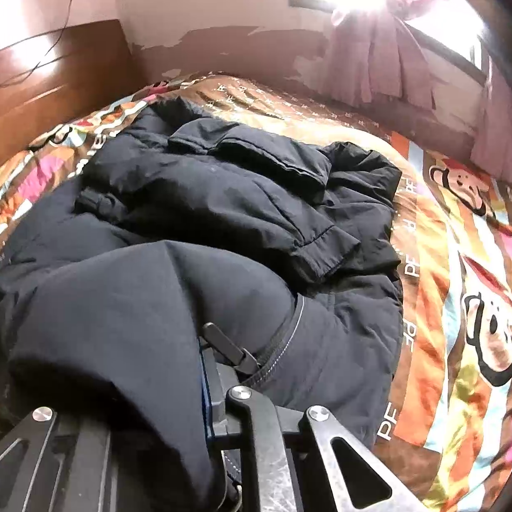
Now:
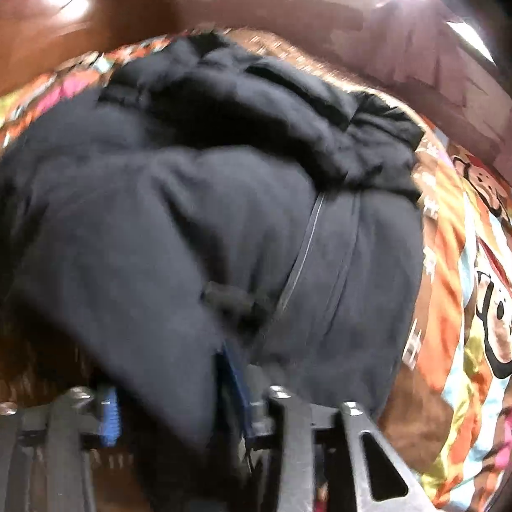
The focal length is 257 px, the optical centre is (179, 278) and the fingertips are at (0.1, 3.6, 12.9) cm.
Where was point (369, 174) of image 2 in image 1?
[346, 256]
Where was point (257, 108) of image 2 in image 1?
[231, 219]
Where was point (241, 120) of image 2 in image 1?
[217, 230]
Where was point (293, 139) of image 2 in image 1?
[269, 249]
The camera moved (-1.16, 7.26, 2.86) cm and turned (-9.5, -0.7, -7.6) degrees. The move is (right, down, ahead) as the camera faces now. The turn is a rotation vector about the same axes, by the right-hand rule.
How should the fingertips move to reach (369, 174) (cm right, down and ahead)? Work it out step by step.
In image 1: (346, 256)
Lens distortion: too large to triangulate
Estimated depth ≈ 19.8 cm
Right of the camera ≈ 20.0 cm
Down from the camera ≈ -11.1 cm
Offset = (right, down, depth) - fingertips = (20.0, -11.1, 19.8) - (0.1, 3.6, 12.9) = (19.9, -14.7, 6.9) cm
Between the fingers? no
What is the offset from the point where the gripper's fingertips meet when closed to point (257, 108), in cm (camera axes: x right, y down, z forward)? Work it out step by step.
In image 1: (231, 219)
Lens distortion: too large to triangulate
Estimated depth ≈ 19.3 cm
Right of the camera ≈ 7.3 cm
Down from the camera ≈ -16.0 cm
Offset = (right, down, depth) - fingertips = (7.3, -16.0, 19.3) - (0.1, 3.6, 12.9) = (7.2, -19.6, 6.4) cm
Between the fingers? no
